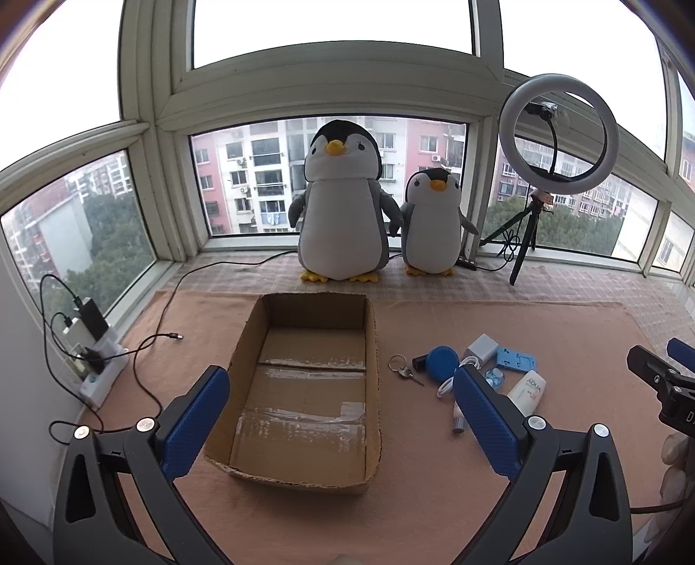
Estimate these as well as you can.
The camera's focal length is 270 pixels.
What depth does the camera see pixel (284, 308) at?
40.5 cm
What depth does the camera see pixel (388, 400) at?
31.8 cm
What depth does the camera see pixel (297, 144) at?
51.6 cm
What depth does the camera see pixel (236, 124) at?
47.6 cm
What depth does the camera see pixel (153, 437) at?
5.6 cm
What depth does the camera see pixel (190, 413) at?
7.1 cm
